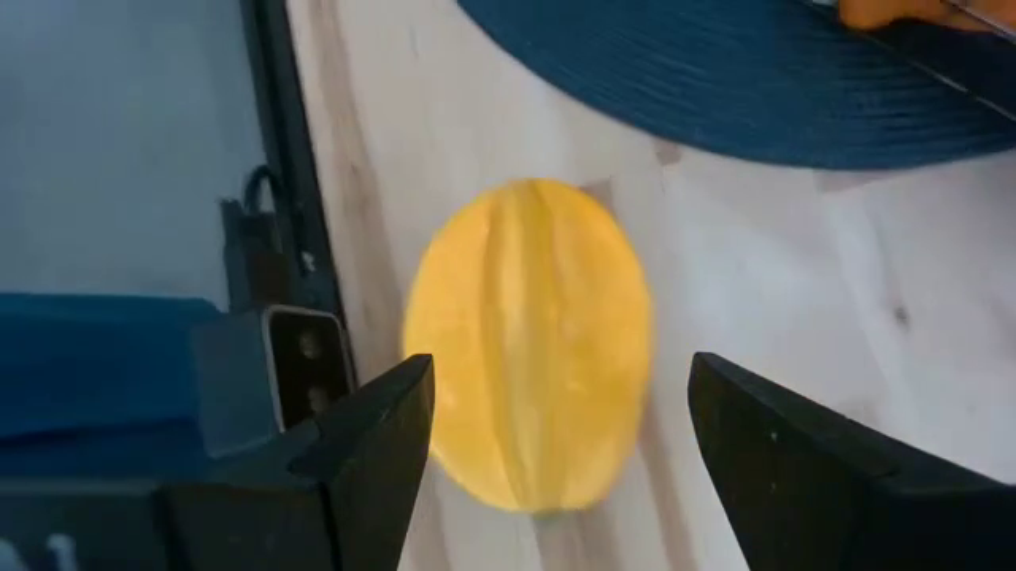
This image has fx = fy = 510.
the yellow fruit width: 2.7 in
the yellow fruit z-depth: 5.3 in
